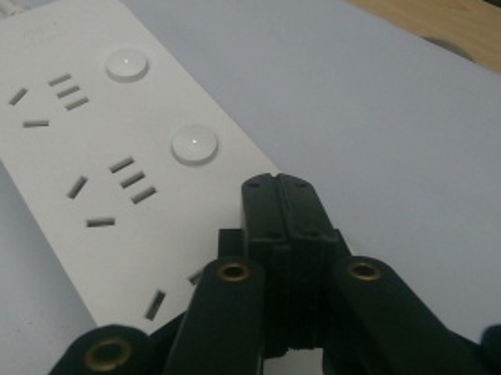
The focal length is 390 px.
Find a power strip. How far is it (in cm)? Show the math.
Location: (130, 161)
Edge pixels: (25, 203), (207, 96)
Apparent size = √((207 - 25)² + (203 - 96)²) = 211 px
True size ≈ 6.5 cm
Depth = focal length × true size / apparent size = 390 × 6.5 / 211 = 12.0 cm
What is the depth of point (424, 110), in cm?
18.3
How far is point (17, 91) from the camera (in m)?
0.128
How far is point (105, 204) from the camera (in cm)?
11.1
